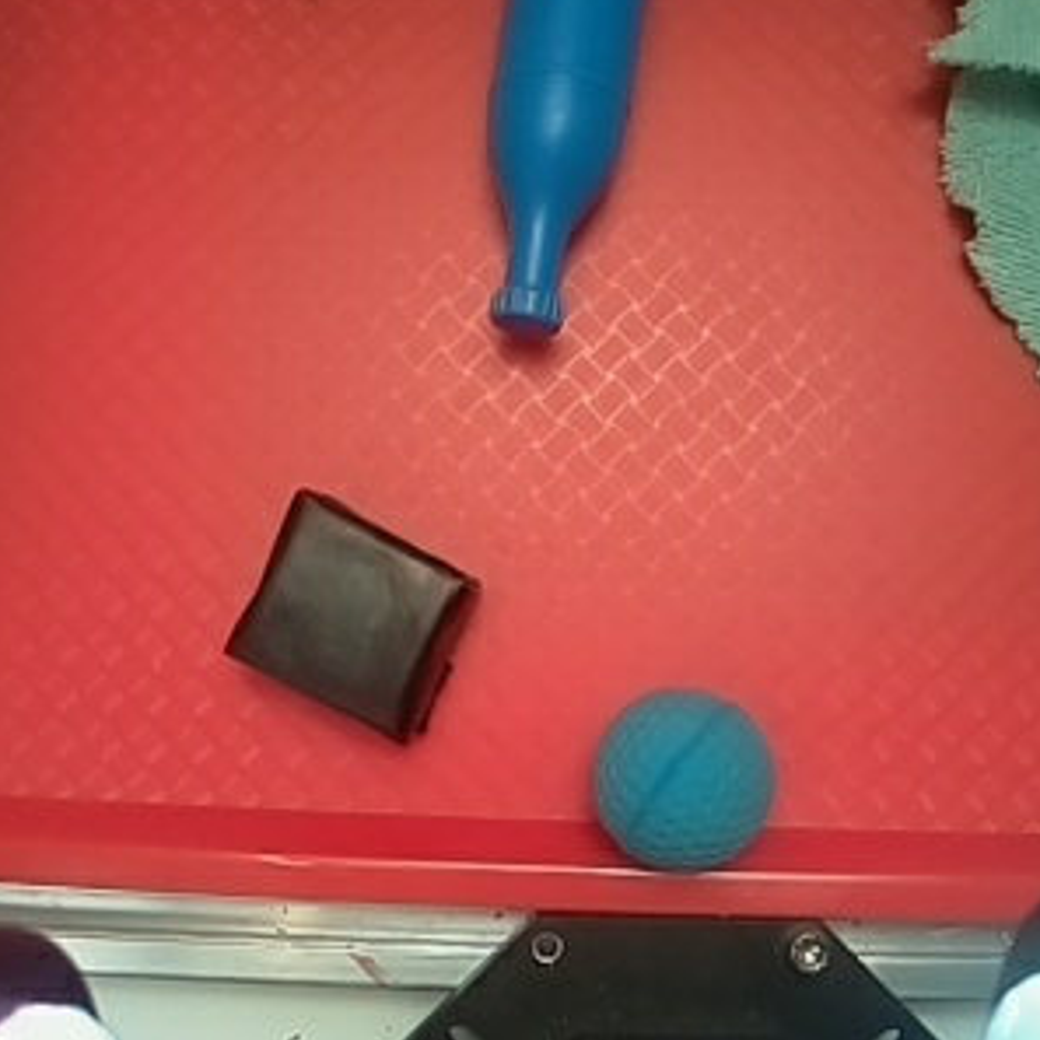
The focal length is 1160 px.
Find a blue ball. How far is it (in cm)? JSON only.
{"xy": [684, 782], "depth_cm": 25.4}
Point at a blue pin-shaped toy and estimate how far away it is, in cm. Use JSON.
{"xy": [572, 89], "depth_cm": 26.8}
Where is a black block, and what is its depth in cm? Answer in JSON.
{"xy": [351, 614], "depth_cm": 25.9}
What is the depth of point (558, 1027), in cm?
26.2
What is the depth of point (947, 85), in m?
0.293
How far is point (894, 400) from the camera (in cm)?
28.8
